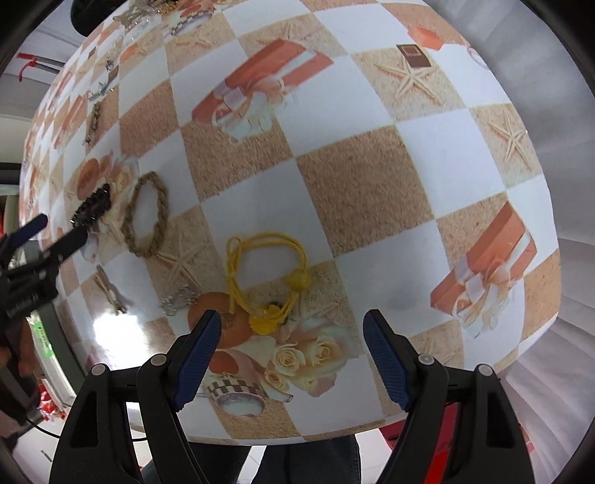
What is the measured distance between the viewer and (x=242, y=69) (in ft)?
0.40

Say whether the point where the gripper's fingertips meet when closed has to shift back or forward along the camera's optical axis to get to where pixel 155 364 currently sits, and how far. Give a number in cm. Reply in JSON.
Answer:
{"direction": "back", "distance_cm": 6.5}

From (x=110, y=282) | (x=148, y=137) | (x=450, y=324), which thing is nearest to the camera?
(x=450, y=324)

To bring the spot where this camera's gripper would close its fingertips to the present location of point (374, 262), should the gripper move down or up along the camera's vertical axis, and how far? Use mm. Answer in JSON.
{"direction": "up", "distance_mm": 31}

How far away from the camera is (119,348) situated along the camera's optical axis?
0.17m

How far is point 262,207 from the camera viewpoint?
132mm

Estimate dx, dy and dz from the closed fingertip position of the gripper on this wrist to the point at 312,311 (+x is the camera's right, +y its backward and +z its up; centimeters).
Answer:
(1.1, -0.5, 0.2)

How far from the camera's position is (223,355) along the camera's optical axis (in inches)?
5.85

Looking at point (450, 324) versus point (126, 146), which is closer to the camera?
point (450, 324)

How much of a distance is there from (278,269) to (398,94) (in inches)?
5.44

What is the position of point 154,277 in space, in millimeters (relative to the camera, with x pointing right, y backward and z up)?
(-105, -152, -18)

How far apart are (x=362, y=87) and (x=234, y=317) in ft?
0.57

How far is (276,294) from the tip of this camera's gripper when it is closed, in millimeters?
17

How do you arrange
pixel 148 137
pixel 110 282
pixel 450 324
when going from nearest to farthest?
pixel 450 324
pixel 148 137
pixel 110 282

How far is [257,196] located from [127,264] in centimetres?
12.8

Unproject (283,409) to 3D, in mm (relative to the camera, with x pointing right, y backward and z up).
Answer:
(-6, -141, -115)

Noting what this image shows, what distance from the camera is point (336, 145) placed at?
4.76 inches

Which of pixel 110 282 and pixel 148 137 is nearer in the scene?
pixel 148 137

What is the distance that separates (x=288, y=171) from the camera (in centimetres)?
12.7

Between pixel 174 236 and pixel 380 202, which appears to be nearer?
pixel 380 202

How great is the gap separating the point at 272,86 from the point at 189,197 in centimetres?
9.3

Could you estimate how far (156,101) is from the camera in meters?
0.14

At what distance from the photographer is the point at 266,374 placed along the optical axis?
5.62 inches

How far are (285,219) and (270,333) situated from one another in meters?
0.07

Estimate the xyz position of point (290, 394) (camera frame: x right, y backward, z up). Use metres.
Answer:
(0.000, -0.140, -0.099)

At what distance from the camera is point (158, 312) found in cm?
15.5

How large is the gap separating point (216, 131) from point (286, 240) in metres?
0.09
